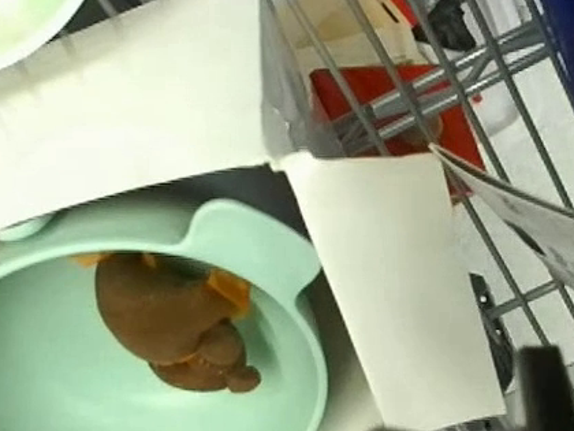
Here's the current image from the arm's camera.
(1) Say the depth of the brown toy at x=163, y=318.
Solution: Approximately 308 millimeters
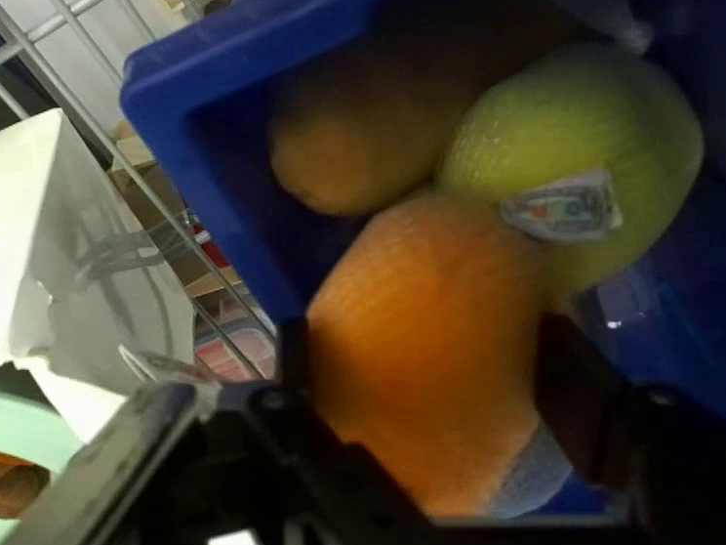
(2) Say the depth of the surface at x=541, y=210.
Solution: Approximately 173 millimeters
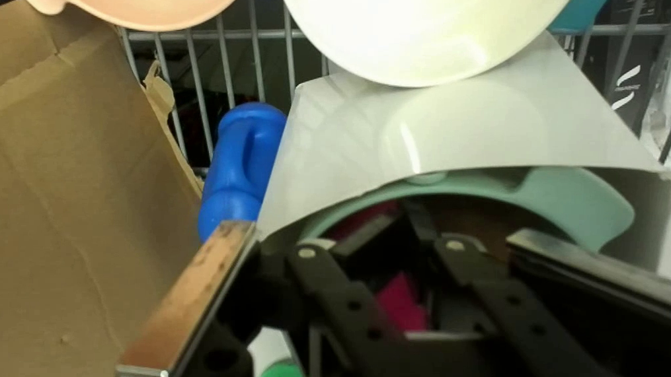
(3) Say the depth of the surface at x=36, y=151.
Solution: Approximately 215 millimeters
